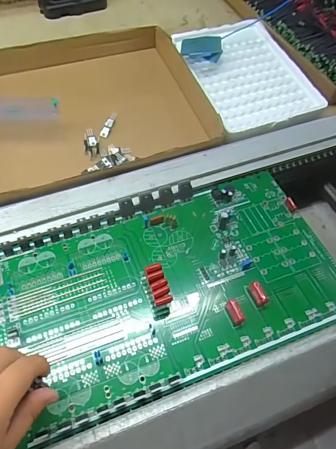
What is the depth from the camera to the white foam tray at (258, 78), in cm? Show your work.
Opposite edges: (171, 36), (327, 105)
Physical size across the line of sight ≈ 24.0 cm
Size in pixels = √((327 − 171)² + (105 − 36)²) = 171 px
Focal length ≈ 360 px
Depth = focal length × physical size ÷ size in pixels = 360 × 24.0 ÷ 171 = 50.5 cm
